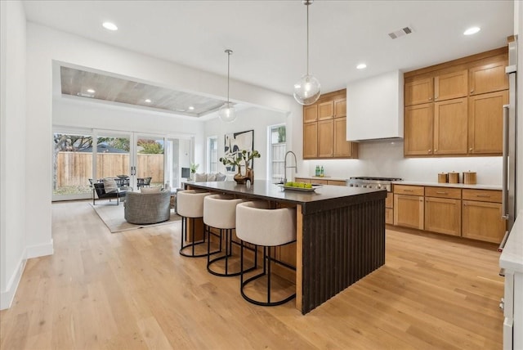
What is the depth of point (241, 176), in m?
3.404
